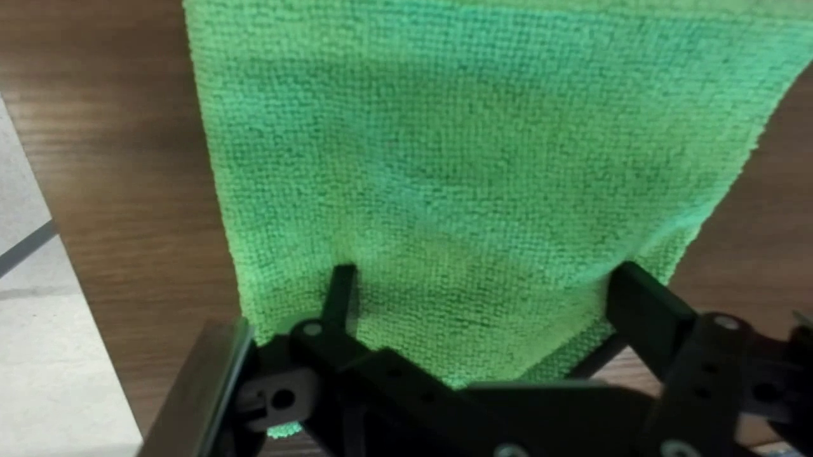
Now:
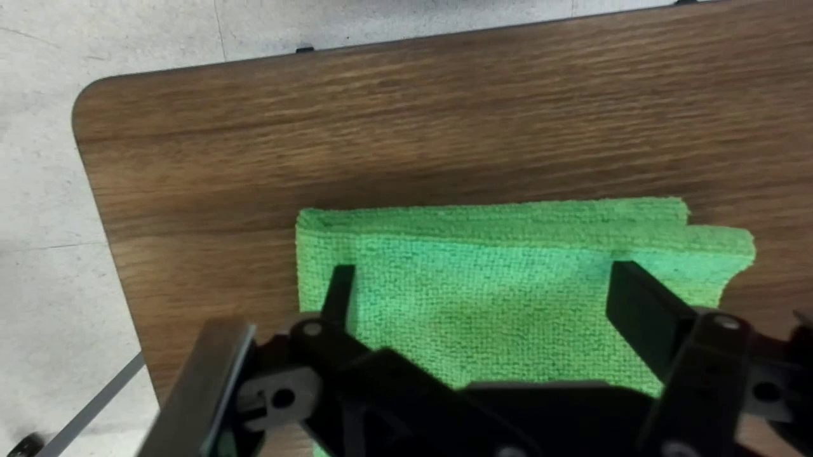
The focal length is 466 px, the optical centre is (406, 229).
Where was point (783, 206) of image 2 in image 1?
out of view
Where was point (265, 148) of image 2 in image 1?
out of view
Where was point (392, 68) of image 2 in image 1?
out of view
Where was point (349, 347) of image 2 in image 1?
on the gripper
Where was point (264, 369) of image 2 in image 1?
on the gripper
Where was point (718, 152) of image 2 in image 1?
out of view
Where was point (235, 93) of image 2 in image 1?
out of view
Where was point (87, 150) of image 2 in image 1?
out of view
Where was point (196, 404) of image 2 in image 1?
on the gripper
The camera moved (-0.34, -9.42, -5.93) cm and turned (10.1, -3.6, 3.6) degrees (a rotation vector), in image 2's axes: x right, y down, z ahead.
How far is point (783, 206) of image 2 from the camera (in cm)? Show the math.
Match in image 1: out of view, so can't triangulate
Depth by eye: about 17.6 cm
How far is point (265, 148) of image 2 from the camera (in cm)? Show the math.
Match in image 1: out of view, so can't triangulate
Depth by eye: about 16.7 cm
